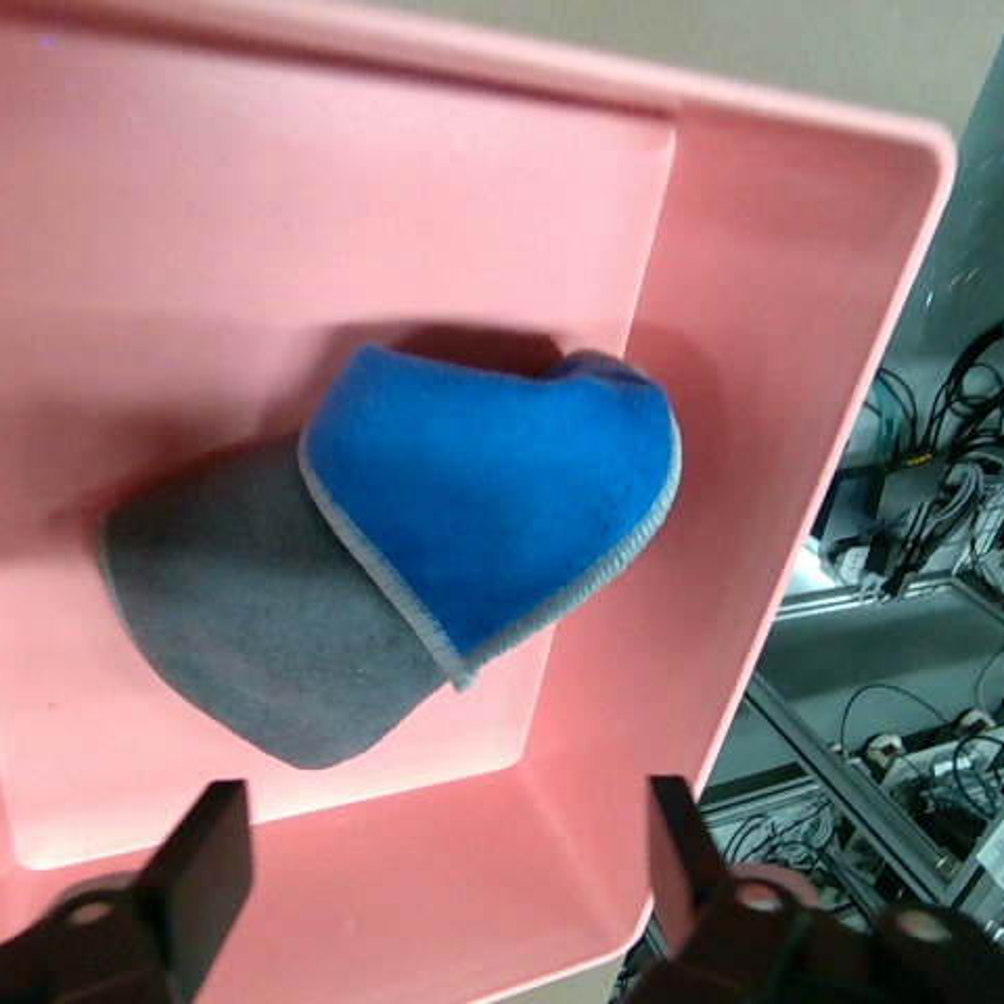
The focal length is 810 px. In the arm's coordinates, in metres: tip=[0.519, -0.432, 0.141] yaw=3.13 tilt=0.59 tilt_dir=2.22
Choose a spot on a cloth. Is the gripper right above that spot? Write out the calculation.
Cloth: pixel (396, 565)
Spot straight below the gripper: (346, 565)
Offset right in the picture ≈ 0.012 m
Offset up in the picture ≈ 0.003 m
Picture right, in the arm's axes = (cos(yaw), sin(yaw)) = (cos(3.13), sin(3.13)) = (-1.000, 0.012)
Picture up, in the arm's axes = (-sin(yaw), cos(yaw)) = (-0.012, -1.000)
Move = offset right × picture right + offset up × picture up = 0.012 × (-1.000, 0.012) + 0.003 × (-0.012, -1.000) = (-0.012, -0.003) m
Goal = tip + move = (0.519, -0.432) + (-0.012, -0.003) = (0.507, -0.435) m
Length of the move = √((-0.012)² + (-0.003)²) = 0.012 m
Lined up (within 0.02 m)? 0.012 < 0.02, so yes
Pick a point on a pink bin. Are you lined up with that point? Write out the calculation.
Pink bin: pixel (816, 377)
Spot straight below the gripper: (346, 565)
Offset right in the picture ≈ 0.131 m
Offset up in the picture ≈ 0.046 m
Picture right, in the arm's axes = (cos(yaw), sin(yaw)) = (cos(3.13), sin(3.13)) = (-1.000, 0.012)
Picture up, in the arm's axes = (-sin(yaw), cos(yaw)) = (-0.012, -1.000)
Move = offset right × picture right + offset up × picture up = 0.131 × (-1.000, 0.012) + 0.046 × (-0.012, -1.000) = (-0.132, -0.044) m
Goal = tip + move = (0.519, -0.432) + (-0.132, -0.044) = (0.387, -0.476) m
Length of the move = √((-0.132)² + (-0.044)²) = 0.139 m
Lined up (within 0.02 m)? 0.139 ≥ 0.02, so no
